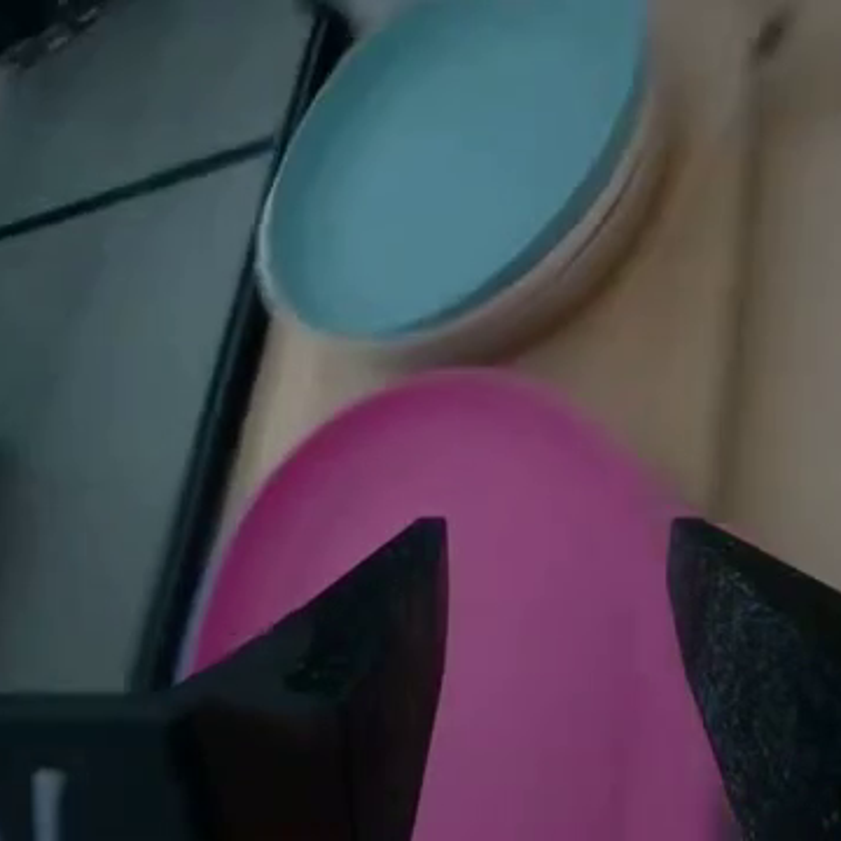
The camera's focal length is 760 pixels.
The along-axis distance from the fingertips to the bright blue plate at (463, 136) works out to 24 centimetres.
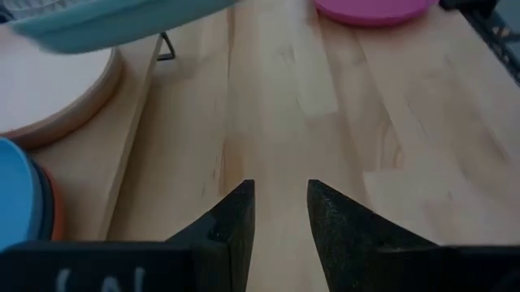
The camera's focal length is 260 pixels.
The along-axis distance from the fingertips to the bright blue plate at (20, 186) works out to 8 centimetres.
